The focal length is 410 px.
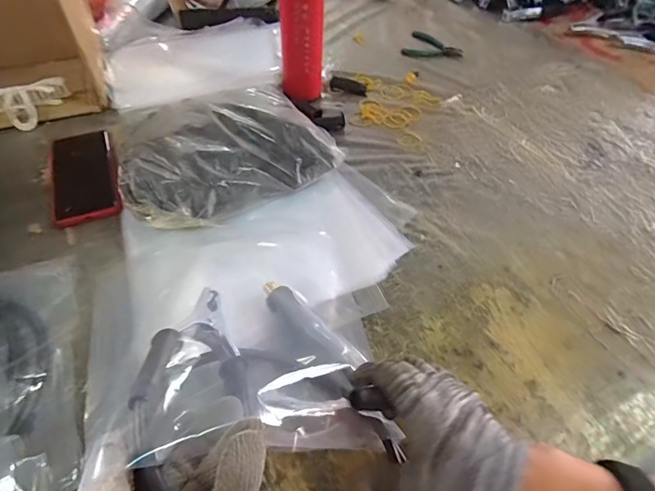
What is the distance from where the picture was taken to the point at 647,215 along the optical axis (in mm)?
548

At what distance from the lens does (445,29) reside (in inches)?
34.45

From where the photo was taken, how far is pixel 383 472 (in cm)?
29.3

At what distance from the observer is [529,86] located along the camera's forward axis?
752 mm

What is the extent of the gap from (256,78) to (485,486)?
62.9 cm

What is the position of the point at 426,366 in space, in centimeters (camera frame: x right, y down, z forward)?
(7.8, 9.7, 32.8)

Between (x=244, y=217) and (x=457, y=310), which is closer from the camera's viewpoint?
(x=457, y=310)

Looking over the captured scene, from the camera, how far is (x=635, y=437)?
36.6 centimetres

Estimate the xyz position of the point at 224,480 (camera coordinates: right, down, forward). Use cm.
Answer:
(-5.4, 12.3, 21.6)

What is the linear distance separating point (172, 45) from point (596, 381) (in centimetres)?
79.3

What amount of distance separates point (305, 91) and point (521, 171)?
0.354m

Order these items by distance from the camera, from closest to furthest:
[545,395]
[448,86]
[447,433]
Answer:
[447,433] < [545,395] < [448,86]

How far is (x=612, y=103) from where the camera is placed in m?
0.735

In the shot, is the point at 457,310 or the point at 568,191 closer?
the point at 457,310

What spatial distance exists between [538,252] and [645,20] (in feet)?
2.804

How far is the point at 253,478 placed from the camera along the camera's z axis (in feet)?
0.725

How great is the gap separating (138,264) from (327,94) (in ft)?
1.416

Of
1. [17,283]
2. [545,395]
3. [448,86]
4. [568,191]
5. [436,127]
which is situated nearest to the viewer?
[545,395]

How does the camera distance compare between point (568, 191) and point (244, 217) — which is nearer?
point (244, 217)

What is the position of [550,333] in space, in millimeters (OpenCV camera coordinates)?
(233, 92, 431)

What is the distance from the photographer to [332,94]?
0.705 m

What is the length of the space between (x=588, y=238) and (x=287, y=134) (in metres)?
0.401

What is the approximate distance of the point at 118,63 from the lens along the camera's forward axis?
2.270 feet
